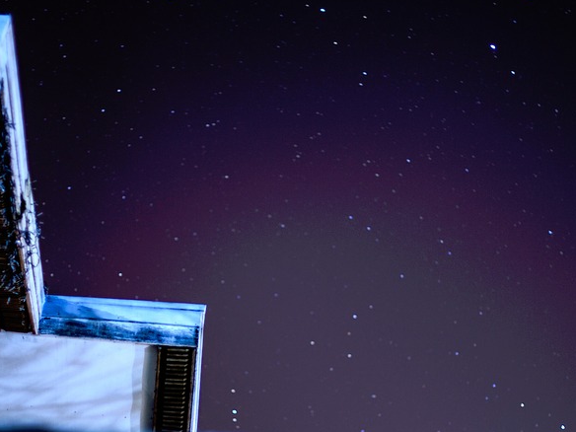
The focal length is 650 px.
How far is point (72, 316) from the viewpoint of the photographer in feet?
31.4

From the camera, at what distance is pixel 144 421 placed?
362 inches

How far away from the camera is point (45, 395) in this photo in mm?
9172

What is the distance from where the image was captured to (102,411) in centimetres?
909

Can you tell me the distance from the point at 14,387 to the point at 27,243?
277 cm

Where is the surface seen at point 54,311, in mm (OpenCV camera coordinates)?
(-3522, 1442, 9579)

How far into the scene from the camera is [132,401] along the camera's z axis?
361 inches

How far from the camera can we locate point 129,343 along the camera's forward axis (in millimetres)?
9400

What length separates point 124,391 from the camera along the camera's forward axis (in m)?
9.18

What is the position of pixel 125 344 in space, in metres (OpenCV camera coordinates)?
(-2.41, 1.91, 9.39)

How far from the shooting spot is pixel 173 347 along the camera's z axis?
9.41 meters

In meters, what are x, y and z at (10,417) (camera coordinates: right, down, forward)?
(-3.98, 2.88, 8.91)

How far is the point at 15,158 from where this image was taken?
6500mm
